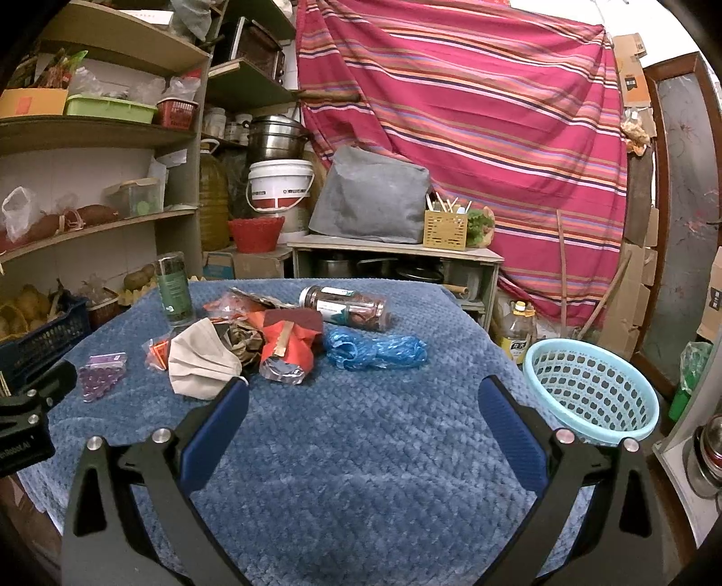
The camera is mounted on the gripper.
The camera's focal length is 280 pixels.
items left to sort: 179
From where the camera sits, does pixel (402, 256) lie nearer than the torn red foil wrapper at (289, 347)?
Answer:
no
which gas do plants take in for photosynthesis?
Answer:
carbon dioxide
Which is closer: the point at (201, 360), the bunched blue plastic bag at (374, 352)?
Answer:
The point at (201, 360) is in front.
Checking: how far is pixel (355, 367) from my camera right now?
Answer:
It's 328 mm away.
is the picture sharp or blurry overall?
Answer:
mostly sharp
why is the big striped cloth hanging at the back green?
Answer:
it's not green, the striped cloth is mostly pinkish red.
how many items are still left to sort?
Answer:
there are 179 items left to sort.
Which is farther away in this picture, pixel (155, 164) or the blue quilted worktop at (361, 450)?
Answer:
Pixel (155, 164) is further away.
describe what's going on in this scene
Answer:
a table covered with a textured blue cloth has a pile of packets, jars and crumpled bits on it, with two gripper fingers reaching in from the bottom. around it are cluttered storage shelves on the left, a striped cloth hung across the back and a plastic basket on the right.
